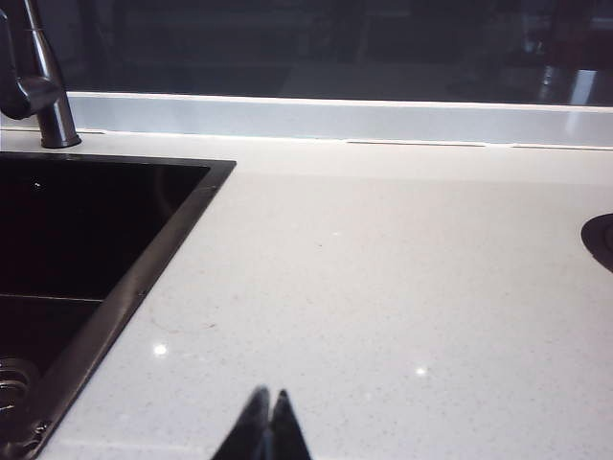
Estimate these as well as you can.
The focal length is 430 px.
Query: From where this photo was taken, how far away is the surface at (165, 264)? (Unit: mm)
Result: Maybe 335 mm.
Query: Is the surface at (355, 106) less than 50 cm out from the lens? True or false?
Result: false
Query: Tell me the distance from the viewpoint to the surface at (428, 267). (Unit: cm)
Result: Looks like 33.9 cm.
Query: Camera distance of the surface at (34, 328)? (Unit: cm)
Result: About 29.5 cm from the camera.
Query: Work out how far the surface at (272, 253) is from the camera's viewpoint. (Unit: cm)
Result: The surface at (272, 253) sits about 35.6 cm away.
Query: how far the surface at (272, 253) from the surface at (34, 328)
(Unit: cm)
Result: ~17.3 cm
